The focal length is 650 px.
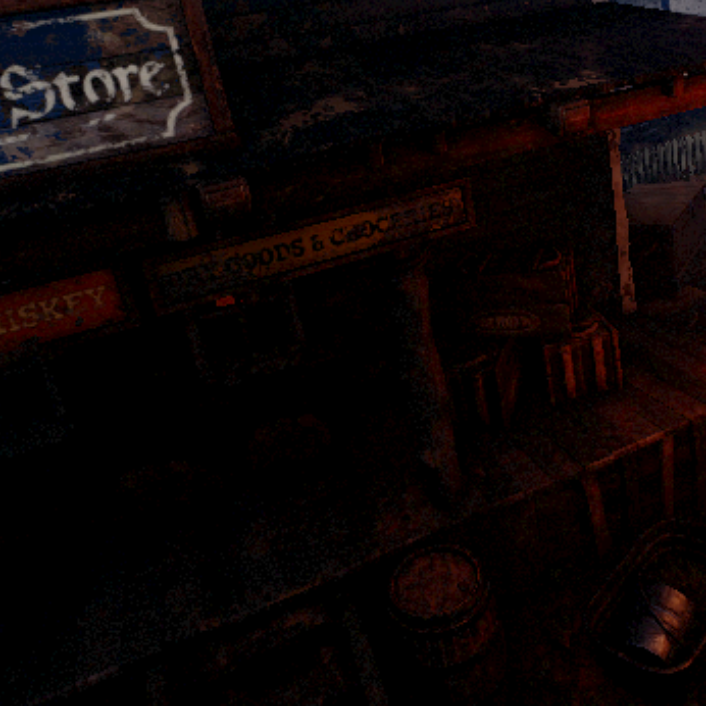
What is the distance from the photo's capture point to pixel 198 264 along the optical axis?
362cm

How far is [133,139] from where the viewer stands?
3283 mm

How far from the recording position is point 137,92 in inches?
126

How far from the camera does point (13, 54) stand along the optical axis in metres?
3.02

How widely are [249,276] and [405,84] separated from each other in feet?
5.35

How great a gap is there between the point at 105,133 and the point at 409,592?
10.5 feet

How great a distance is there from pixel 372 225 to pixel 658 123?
23.7 metres

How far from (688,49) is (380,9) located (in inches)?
101

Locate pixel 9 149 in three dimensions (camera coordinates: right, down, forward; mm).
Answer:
(-1625, -995, 3167)

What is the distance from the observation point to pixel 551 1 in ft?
18.1

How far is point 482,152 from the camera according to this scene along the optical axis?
12.1 ft

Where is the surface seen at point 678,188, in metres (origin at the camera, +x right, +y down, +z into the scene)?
(4.47, -2.27, 8.32)

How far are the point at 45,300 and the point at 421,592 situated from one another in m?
2.76

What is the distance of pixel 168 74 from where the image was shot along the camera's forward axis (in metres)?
3.21

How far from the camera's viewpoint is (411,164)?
3.61 m

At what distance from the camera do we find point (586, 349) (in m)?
5.47

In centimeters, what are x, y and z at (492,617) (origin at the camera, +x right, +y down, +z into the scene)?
(89, 158, 427)

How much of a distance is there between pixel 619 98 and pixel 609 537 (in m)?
3.40
